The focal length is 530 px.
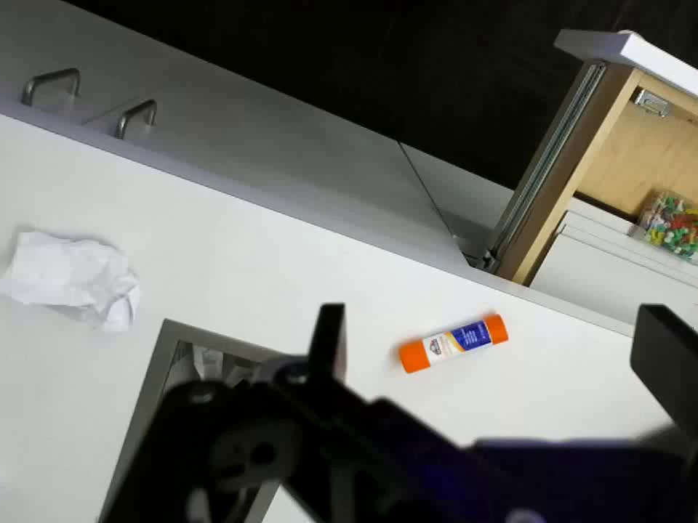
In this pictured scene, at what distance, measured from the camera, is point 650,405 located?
572mm

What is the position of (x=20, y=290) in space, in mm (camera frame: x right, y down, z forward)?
(-272, 25, 465)

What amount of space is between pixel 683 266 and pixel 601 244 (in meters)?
0.124

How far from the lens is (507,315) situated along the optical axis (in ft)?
1.685

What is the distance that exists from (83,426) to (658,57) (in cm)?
64.9

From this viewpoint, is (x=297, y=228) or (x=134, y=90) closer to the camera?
(x=297, y=228)

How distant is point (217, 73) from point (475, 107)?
580 millimetres

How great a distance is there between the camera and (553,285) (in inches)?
25.34

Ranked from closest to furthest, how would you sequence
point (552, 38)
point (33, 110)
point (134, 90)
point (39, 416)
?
1. point (33, 110)
2. point (39, 416)
3. point (134, 90)
4. point (552, 38)

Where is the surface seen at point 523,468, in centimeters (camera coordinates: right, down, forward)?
(2.9, 3.4, 8.7)

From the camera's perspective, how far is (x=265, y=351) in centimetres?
51.7

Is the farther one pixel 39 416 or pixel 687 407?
pixel 39 416

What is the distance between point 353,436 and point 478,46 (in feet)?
4.101

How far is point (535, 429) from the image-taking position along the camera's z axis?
57.1 cm

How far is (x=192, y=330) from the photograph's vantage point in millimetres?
504

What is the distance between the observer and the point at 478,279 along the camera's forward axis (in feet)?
1.660

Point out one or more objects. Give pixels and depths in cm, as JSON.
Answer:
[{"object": "orange-capped glue stick", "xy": [456, 343], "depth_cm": 49.7}]

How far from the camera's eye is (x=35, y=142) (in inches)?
16.95
